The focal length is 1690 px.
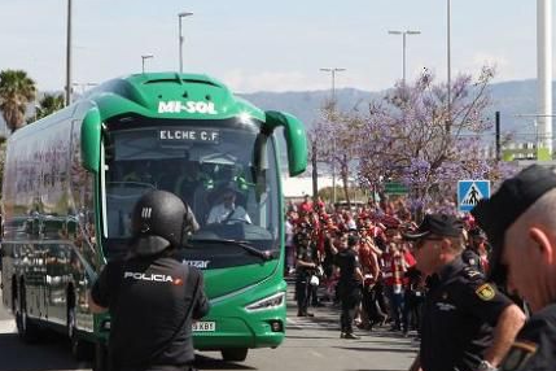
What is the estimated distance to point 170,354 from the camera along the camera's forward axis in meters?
8.54

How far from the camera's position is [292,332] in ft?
108

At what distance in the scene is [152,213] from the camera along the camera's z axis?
8.57 metres

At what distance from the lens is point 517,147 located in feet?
235

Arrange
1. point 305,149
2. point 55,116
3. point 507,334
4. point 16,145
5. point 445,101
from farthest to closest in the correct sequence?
1. point 445,101
2. point 16,145
3. point 55,116
4. point 305,149
5. point 507,334

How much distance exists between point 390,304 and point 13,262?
24.9 ft

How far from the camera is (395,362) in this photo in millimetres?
24968

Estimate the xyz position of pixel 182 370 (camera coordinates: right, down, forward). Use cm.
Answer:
(-49, 95, 863)

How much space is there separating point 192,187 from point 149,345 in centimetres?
1408

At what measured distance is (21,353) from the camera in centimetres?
2738

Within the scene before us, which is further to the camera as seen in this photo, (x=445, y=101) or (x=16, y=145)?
(x=445, y=101)

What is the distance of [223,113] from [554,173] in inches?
743

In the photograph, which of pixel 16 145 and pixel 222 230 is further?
pixel 16 145

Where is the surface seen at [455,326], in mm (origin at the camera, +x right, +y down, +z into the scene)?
(859, 681, 8173)

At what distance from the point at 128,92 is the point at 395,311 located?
1148 cm

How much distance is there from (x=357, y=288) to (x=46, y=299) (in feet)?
21.8

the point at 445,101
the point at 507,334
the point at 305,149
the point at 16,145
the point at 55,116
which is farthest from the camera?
the point at 445,101

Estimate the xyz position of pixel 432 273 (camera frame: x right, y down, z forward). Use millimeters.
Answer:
(792, 450, 8692)

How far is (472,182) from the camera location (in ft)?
129

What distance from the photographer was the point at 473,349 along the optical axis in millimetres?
8107

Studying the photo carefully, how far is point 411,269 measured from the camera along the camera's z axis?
3117 centimetres

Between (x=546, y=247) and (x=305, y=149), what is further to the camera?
(x=305, y=149)

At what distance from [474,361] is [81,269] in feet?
51.9
